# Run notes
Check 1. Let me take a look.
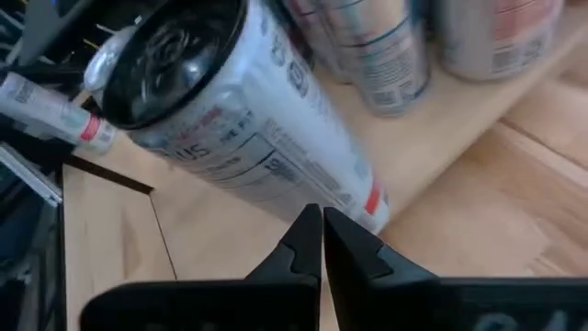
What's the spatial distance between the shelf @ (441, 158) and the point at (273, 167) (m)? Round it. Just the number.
0.14
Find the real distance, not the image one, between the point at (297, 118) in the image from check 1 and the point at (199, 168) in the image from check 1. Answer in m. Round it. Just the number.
0.03
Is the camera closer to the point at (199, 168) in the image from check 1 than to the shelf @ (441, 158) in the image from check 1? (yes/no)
yes
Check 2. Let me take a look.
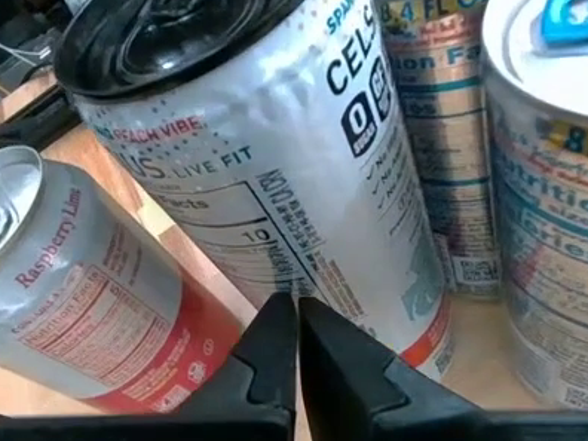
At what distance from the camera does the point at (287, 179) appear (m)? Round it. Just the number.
0.09
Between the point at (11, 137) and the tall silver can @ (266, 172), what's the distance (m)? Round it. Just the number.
0.48
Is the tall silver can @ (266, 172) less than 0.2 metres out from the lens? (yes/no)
yes
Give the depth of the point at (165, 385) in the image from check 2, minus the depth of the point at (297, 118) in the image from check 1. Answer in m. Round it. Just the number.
0.08
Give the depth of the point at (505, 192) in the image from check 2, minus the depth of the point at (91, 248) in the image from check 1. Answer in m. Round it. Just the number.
-0.31
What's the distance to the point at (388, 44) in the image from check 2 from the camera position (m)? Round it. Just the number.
0.11
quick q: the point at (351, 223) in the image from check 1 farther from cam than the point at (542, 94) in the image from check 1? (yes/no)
no
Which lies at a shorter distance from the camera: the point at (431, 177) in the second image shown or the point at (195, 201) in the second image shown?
point at (195, 201) in the second image shown
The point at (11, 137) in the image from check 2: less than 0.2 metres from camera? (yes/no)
no
